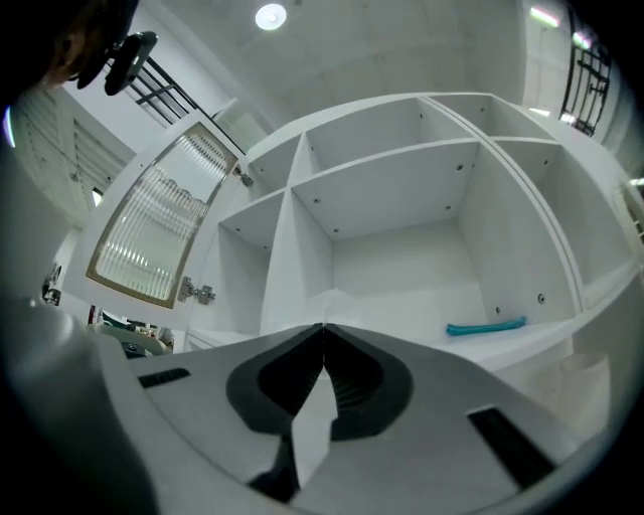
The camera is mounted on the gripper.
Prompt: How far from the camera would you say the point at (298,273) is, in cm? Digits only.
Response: 27.8

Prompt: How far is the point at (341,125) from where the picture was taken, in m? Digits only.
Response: 0.414

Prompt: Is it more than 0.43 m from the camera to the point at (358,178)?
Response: no

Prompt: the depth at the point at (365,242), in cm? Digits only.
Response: 44.3

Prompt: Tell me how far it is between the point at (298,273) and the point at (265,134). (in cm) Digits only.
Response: 463.8

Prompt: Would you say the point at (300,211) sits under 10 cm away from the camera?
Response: no

